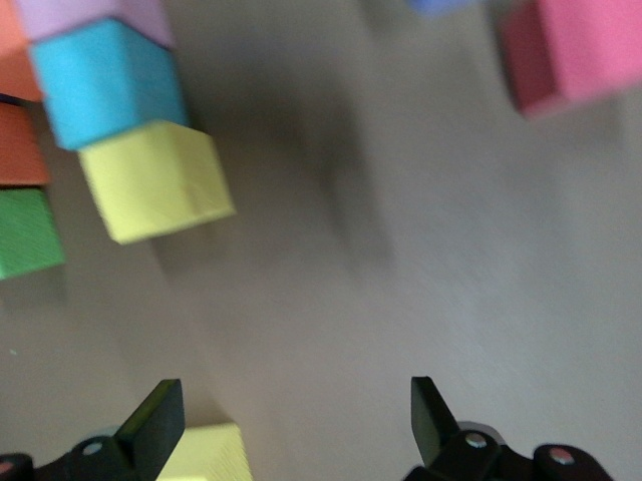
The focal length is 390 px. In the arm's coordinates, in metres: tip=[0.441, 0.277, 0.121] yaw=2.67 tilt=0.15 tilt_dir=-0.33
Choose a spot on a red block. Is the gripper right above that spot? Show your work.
Red block: at (23, 167)
Going straight down, the gripper lands at: (332, 299)
Offset right in the picture ≈ -0.228 m
Offset up in the picture ≈ 0.100 m
Picture right, in the arm's axes = (cos(yaw), sin(yaw)) = (cos(2.67), sin(2.67)) = (-0.891, 0.454)
Picture up, in the arm's axes = (-sin(yaw), cos(yaw)) = (-0.454, -0.891)
Move = offset right × picture right + offset up × picture up = -0.228 × (-0.891, 0.454) + 0.100 × (-0.454, -0.891) = (0.158, -0.193) m
New position = tip + move = (0.441, 0.277) + (0.158, -0.193) = (0.599, 0.084) m
Distance to move = √(0.158² + (-0.193)²) = 0.249 m
Lined up (within 0.02 m)? 0.249 ≥ 0.02, so no
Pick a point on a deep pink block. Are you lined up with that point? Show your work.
Deep pink block: at (574, 50)
Going straight down, the gripper lands at: (332, 299)
Offset right in the picture ≈ 0.129 m
Offset up in the picture ≈ 0.149 m
Picture right, in the arm's axes = (cos(yaw), sin(yaw)) = (cos(2.67), sin(2.67)) = (-0.891, 0.454)
Picture up, in the arm's axes = (-sin(yaw), cos(yaw)) = (-0.454, -0.891)
Move = offset right × picture right + offset up × picture up = 0.129 × (-0.891, 0.454) + 0.149 × (-0.454, -0.891) = (-0.183, -0.074) m
New position = tip + move = (0.441, 0.277) + (-0.183, -0.074) = (0.258, 0.203) m
Distance to move = √((-0.183)² + (-0.074)²) = 0.197 m
Lined up (within 0.02 m)? 0.197 ≥ 0.02, so no
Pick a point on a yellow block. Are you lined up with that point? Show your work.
Yellow block: at (154, 175)
Going straight down, the gripper lands at: (332, 299)
Offset right in the picture ≈ -0.096 m
Offset up in the picture ≈ 0.090 m
Picture right, in the arm's axes = (cos(yaw), sin(yaw)) = (cos(2.67), sin(2.67)) = (-0.891, 0.454)
Picture up, in the arm's axes = (-sin(yaw), cos(yaw)) = (-0.454, -0.891)
Move = offset right × picture right + offset up × picture up = -0.096 × (-0.891, 0.454) + 0.090 × (-0.454, -0.891) = (0.045, -0.124) m
New position = tip + move = (0.441, 0.277) + (0.045, -0.124) = (0.486, 0.153) m
Distance to move = √(0.045² + (-0.124)²) = 0.132 m
Lined up (within 0.02 m)? 0.132 ≥ 0.02, so no
